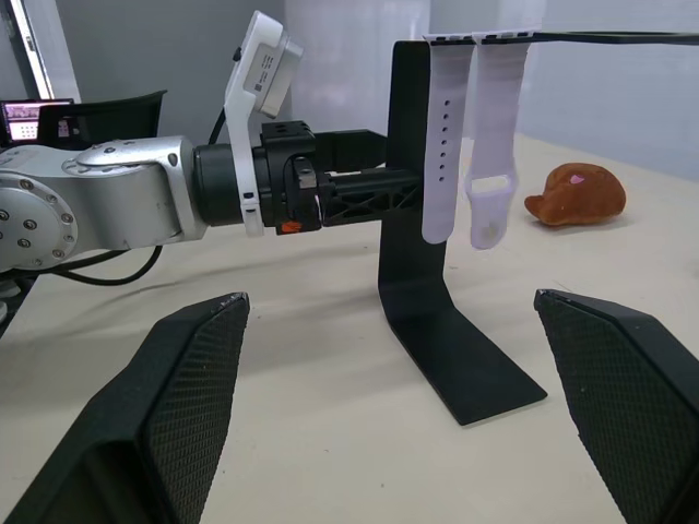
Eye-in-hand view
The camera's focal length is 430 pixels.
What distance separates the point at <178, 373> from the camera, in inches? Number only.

2.6

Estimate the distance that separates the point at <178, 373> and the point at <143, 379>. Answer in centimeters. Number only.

0.5

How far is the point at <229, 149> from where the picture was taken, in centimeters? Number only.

23.0

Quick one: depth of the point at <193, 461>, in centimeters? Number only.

7.0

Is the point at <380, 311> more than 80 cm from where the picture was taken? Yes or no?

No

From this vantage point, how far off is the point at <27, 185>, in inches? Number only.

7.9

